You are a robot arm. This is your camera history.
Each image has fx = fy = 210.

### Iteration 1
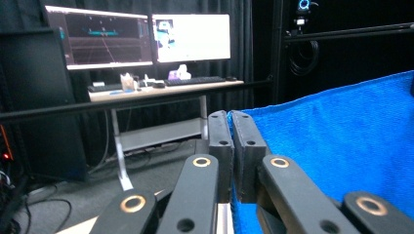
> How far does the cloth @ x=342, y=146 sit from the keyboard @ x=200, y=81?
4.4 feet

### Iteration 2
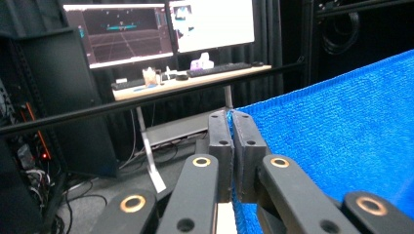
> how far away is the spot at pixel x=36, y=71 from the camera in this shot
4.7 feet
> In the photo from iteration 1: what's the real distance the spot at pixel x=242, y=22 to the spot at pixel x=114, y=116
5.7 feet
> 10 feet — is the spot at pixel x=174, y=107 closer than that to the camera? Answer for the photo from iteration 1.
yes
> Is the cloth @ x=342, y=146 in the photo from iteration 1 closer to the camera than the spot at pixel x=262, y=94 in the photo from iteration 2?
yes
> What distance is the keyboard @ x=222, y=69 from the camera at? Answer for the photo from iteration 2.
4.7 feet
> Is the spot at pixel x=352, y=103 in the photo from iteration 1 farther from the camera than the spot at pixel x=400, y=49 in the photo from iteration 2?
no
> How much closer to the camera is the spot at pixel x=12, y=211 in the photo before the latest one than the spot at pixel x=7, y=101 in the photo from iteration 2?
0.6 feet
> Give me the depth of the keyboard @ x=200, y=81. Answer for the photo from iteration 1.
5.0 feet
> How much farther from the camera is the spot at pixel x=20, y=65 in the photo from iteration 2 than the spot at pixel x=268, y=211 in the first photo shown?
4.4 feet
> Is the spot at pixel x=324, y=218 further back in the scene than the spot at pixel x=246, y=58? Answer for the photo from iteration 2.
no
